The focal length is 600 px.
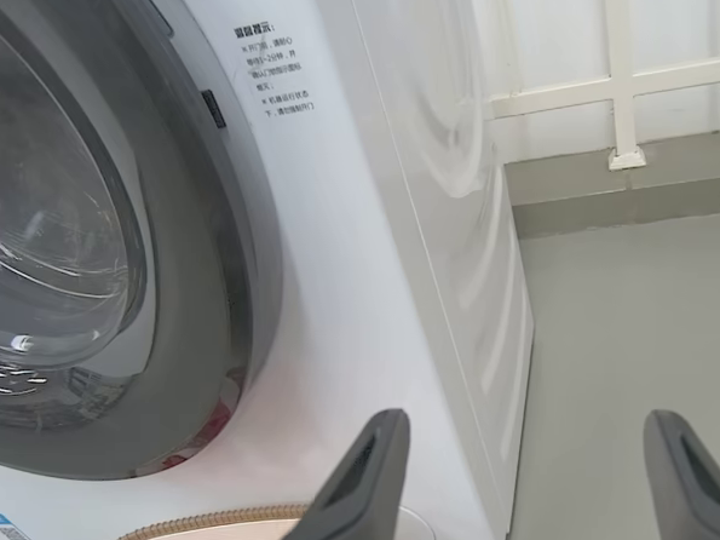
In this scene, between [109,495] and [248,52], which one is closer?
[248,52]

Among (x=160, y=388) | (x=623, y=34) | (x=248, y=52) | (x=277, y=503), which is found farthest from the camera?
(x=623, y=34)

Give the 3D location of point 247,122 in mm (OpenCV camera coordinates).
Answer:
(-62, -85, 382)

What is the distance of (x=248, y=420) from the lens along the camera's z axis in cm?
51.7

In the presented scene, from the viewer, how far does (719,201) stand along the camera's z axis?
1.036 m

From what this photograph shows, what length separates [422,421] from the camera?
1.514 ft

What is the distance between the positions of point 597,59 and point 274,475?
0.996 m

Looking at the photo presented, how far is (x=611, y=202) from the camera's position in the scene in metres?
1.081

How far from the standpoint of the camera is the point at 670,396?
67.1cm

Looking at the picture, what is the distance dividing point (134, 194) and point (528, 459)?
0.504m

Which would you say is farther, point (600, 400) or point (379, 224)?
point (600, 400)

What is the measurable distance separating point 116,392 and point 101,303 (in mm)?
78

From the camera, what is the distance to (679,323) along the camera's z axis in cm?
79.1

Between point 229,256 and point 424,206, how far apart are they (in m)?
0.149

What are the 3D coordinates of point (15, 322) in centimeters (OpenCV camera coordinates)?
(-28.9, 4.8, 58.4)

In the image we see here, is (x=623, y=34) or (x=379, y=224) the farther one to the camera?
(x=623, y=34)

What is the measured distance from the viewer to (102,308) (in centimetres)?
53.3

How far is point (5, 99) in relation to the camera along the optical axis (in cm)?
47.5

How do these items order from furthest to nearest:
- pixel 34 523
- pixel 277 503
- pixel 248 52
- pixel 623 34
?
pixel 623 34 > pixel 34 523 > pixel 277 503 > pixel 248 52

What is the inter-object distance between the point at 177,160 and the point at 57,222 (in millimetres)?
222

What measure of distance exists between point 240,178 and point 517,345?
1.558 ft

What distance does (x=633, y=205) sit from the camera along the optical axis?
1.074 meters

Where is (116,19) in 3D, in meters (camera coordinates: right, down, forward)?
(-0.114, -0.120, 0.331)
